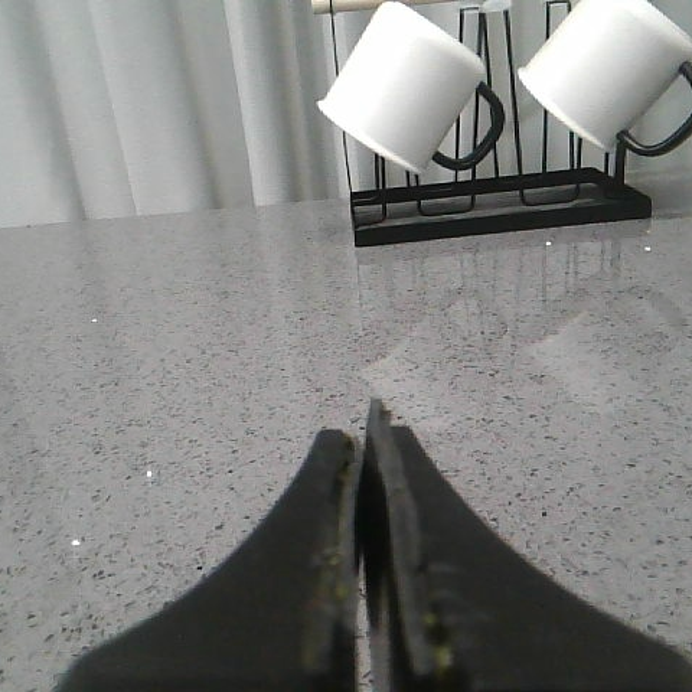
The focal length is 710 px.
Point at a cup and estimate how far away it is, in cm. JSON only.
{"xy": [402, 90], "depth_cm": 47.1}
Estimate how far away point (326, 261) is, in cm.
52.9
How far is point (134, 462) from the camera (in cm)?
29.7
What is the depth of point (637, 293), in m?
0.413
